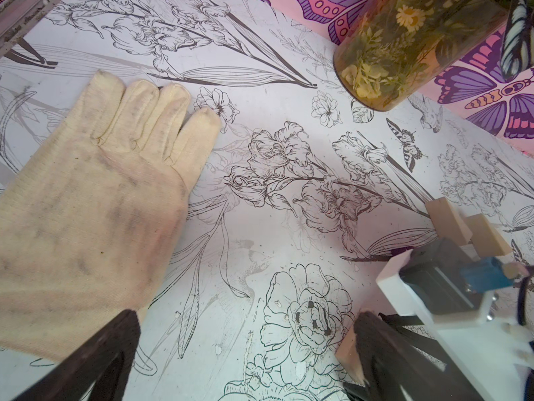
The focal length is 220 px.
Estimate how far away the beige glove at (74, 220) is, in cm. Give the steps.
Actual size ≈ 14.3 cm
Opposite edges: (18, 175), (157, 288)
Apparent size = √((157 - 18)² + (288 - 175)²) = 179 px
Distance from the camera = focal length · actual size / apparent size = 220 · 14.3 / 179 = 17.6 cm
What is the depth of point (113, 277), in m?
0.178
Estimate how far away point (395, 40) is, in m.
0.309
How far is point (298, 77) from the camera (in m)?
0.351
